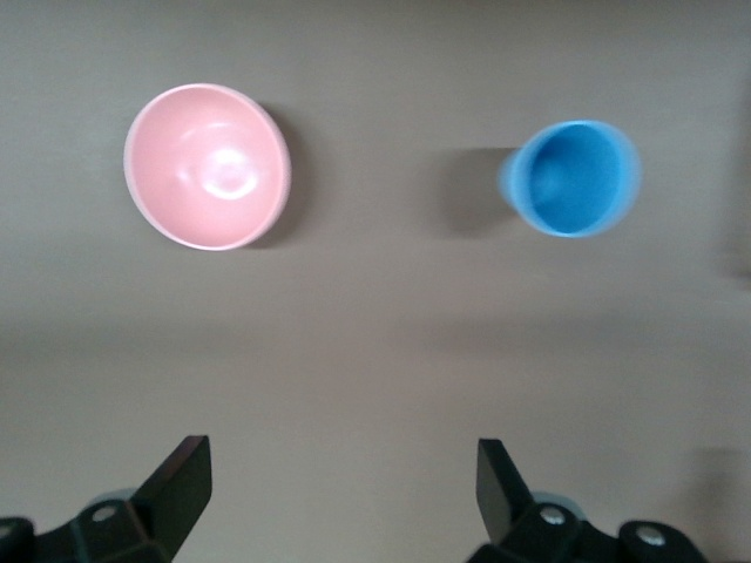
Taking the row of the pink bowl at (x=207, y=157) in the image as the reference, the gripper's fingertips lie below it.
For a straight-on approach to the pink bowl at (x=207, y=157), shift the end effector 0.146 m to the left and 0.146 m up.
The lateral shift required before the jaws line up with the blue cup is 0.185 m to the right.
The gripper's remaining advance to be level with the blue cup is 0.257 m.
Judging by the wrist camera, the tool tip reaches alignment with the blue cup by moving up.
